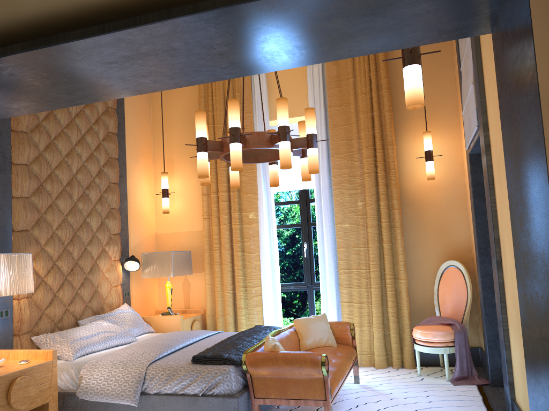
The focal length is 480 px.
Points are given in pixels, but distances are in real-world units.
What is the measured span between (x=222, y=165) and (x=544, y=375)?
15.8ft

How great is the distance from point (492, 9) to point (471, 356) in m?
4.35

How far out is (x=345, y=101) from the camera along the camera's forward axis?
5.57 meters

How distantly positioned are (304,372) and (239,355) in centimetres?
56

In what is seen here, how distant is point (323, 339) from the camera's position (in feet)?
14.8

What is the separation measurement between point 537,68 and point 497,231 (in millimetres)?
2411

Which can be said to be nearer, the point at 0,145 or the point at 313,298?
the point at 0,145

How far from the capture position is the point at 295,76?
19.5ft

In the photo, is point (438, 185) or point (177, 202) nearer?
point (438, 185)

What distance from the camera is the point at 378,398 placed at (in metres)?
4.16

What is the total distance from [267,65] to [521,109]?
3.33ft

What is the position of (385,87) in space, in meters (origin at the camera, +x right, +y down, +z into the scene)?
(1.26, -1.46, 5.40)

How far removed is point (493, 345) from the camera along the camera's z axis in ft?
14.3

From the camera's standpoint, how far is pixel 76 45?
5.70 feet

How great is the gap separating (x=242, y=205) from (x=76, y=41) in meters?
4.20

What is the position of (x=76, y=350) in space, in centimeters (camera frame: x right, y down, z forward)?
(-166, 113, 399)

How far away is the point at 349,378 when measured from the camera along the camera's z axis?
4883 millimetres

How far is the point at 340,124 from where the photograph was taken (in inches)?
219

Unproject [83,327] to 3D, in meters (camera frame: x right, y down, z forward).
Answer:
(-1.78, 1.05, 4.43)

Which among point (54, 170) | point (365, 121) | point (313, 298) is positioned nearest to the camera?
point (54, 170)

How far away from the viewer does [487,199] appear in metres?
3.59

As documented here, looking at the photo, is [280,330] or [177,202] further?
[177,202]

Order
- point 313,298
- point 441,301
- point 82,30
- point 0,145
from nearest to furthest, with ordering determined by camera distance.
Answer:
point 82,30
point 0,145
point 441,301
point 313,298
